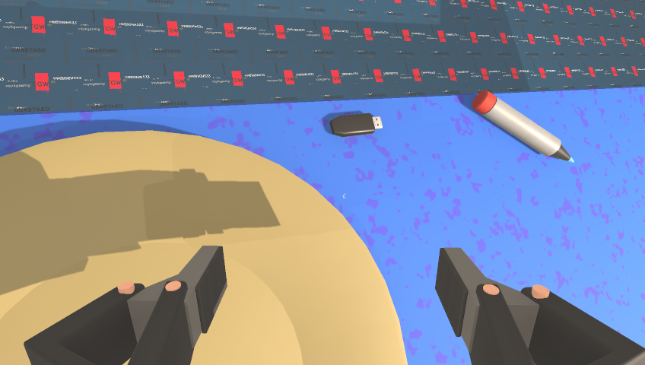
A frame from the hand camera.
Prompt: What lateral and vertical jog brings the TCP onto the line toward the plug? Measure in m.
Response: Approximately 0.015 metres to the right and 0.038 metres up.

Prompt: If I wanted my jaws lined up with the surface at [166, 243], how far would I slide sideways? Measure in m.
Response: Probably 0.080 metres to the left.

Prompt: How much approach distance remains between the fingertips and the marker? Measure in m.
Response: Around 0.137 metres forward.

